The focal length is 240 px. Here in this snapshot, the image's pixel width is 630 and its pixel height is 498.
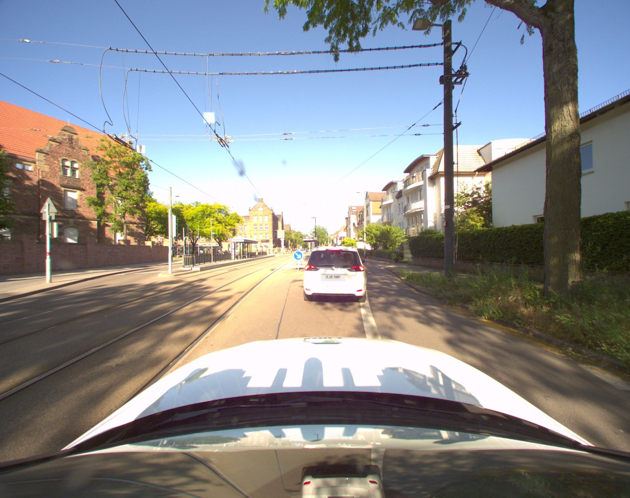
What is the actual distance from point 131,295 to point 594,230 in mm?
15048

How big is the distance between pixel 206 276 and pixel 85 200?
31.3m

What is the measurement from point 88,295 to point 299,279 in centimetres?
808

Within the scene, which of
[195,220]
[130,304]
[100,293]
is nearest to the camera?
[130,304]

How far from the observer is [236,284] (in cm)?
1070

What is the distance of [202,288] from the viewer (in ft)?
31.6

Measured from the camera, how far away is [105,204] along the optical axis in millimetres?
34152

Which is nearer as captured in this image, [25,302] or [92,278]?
[25,302]

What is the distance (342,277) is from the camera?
648cm

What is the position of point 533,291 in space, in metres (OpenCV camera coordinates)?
(4.51, 0.92, 4.96)

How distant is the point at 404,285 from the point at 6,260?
22.9 m

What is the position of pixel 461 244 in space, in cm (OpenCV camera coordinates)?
(760, -14, 1256)

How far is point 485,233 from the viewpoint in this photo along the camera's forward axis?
10992 millimetres

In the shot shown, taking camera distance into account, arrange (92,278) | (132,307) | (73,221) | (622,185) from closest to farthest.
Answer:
(132,307), (622,185), (92,278), (73,221)

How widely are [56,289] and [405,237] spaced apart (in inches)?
1213

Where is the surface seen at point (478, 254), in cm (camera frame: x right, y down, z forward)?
(774, 33, 1150)

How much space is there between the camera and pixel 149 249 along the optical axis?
29.5m

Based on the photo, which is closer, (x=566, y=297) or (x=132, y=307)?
(x=566, y=297)

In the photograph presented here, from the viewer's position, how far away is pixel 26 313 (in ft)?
20.5

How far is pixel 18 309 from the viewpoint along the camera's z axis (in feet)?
21.7

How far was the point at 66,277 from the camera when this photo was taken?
45.6 feet

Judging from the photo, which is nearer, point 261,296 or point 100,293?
point 261,296

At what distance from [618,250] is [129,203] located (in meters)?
41.4
